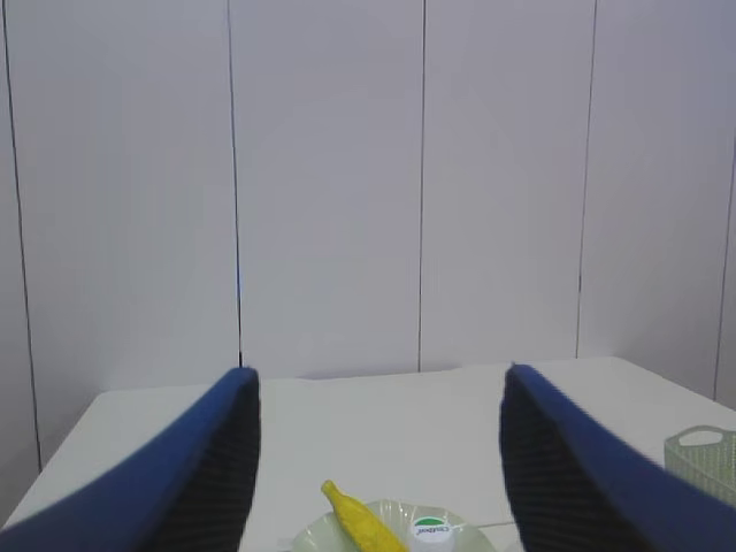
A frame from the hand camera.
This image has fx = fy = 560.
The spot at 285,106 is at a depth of 1.118m.
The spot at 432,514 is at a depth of 0.635m.
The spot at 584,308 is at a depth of 1.320m.
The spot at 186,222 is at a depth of 1.117m.
